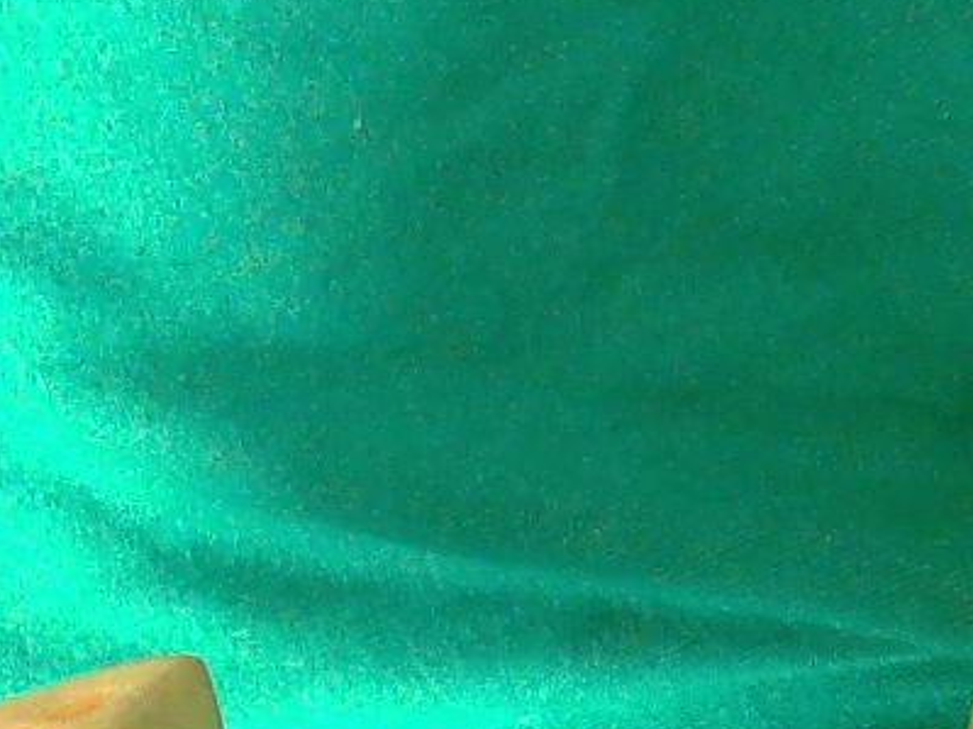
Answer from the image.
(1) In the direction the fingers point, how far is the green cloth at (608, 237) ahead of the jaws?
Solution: Roughly 1.0 in ahead of the tips.
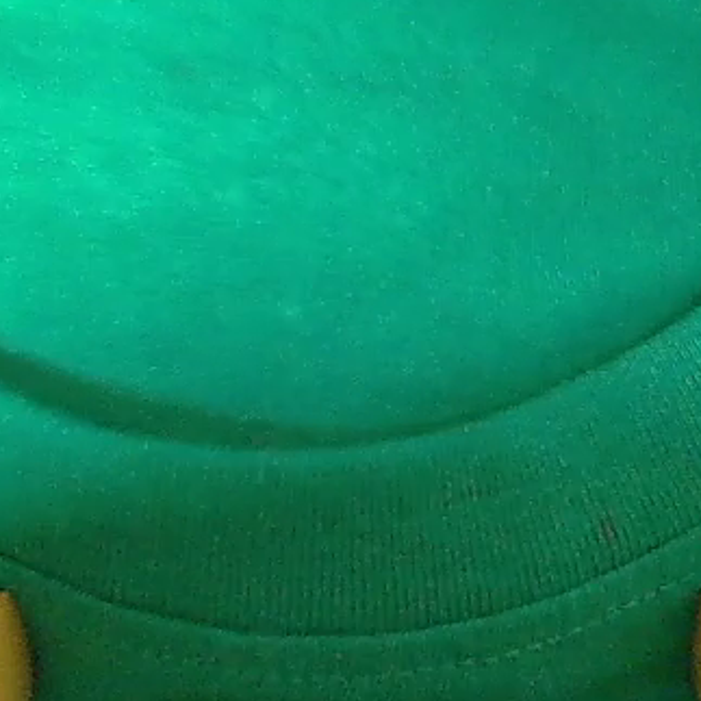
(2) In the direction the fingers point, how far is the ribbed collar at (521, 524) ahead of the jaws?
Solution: Roughly 0.3 in ahead of the tips.
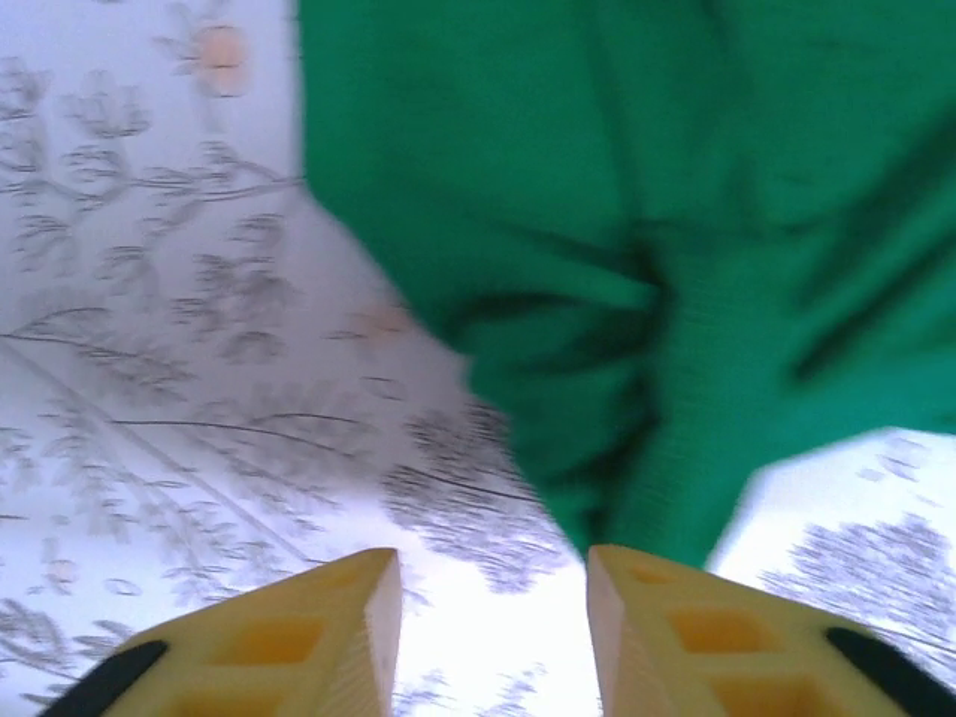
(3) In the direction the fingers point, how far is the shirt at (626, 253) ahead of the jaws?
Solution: Roughly 2.6 in ahead of the tips.
